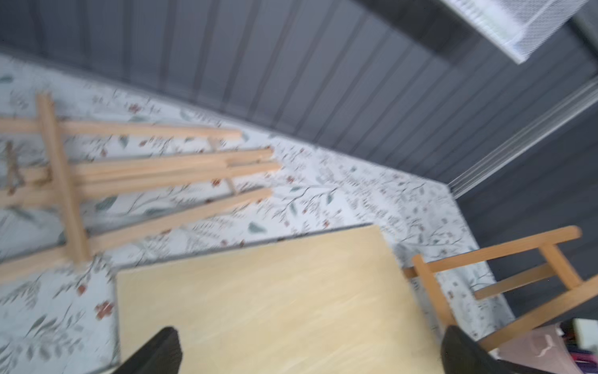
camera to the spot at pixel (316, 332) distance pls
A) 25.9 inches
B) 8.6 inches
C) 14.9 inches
C
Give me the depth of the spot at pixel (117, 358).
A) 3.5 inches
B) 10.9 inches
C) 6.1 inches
B
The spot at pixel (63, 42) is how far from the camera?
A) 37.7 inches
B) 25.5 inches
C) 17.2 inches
C
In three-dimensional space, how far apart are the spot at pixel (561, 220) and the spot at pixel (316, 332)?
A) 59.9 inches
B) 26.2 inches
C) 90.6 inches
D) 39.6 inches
B
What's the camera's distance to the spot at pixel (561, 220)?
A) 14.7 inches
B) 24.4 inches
B
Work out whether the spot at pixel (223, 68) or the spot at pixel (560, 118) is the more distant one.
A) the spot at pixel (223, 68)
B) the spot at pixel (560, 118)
B
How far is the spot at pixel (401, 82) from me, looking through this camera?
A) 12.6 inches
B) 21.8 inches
B
